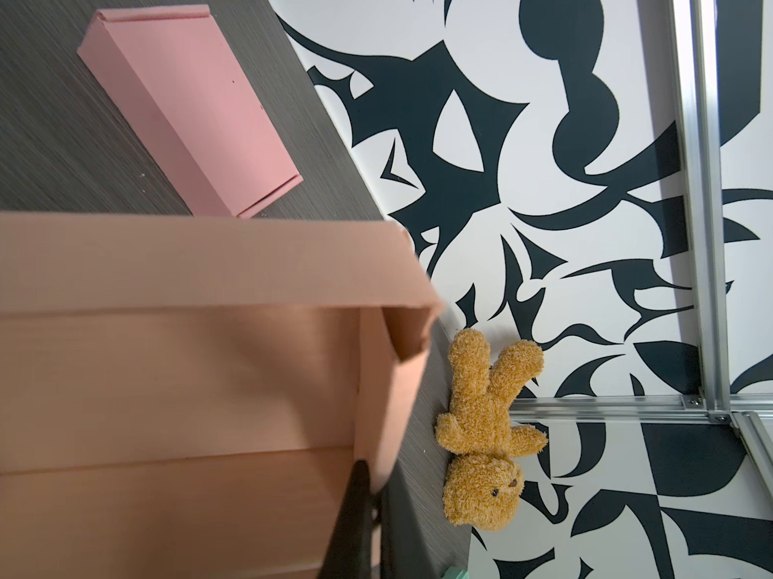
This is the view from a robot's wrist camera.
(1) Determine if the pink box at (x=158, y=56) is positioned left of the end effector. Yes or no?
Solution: yes
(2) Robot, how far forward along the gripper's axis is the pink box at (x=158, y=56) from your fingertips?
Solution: around 23.6 cm
